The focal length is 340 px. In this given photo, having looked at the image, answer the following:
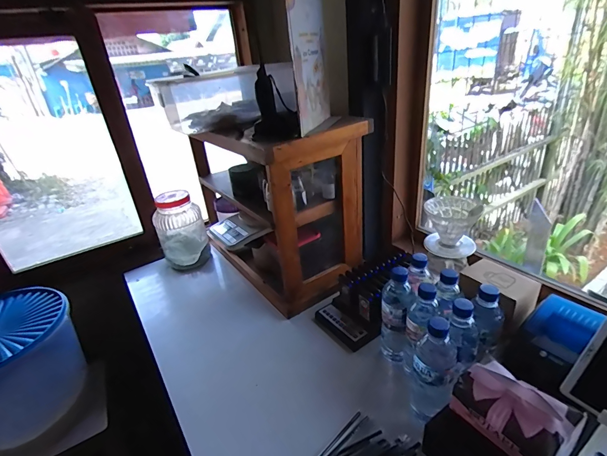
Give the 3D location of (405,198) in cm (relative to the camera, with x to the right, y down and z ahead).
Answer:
(30.5, -8.9, 101.1)

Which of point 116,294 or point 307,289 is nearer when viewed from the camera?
point 307,289

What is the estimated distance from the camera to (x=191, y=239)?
3.756 feet

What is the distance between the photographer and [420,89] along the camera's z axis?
86.0 cm

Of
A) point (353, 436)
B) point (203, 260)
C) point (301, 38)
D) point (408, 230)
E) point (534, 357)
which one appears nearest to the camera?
point (534, 357)

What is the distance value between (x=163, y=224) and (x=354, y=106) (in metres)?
0.672

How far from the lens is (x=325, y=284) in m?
0.931

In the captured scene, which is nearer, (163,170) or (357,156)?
(357,156)

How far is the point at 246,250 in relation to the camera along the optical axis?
113.6 cm

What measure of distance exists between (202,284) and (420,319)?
71.7cm

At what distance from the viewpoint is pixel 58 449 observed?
0.881 m

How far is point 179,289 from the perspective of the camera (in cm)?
106.1

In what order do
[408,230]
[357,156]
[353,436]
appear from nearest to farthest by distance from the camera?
1. [353,436]
2. [357,156]
3. [408,230]

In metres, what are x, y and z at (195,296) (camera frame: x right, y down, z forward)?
(-0.332, 0.212, 1.039)

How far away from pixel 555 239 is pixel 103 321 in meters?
2.766

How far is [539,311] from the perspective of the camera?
57.5 cm

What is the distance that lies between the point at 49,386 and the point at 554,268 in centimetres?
268.4

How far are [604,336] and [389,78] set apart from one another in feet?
2.133

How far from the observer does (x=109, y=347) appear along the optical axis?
3.831 ft

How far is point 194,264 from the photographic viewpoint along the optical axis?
45.01 inches

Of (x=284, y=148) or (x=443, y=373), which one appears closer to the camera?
(x=443, y=373)

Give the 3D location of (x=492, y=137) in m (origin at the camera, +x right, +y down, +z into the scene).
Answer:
(1.331, -0.639, 2.372)

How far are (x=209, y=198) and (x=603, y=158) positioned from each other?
8.256 ft
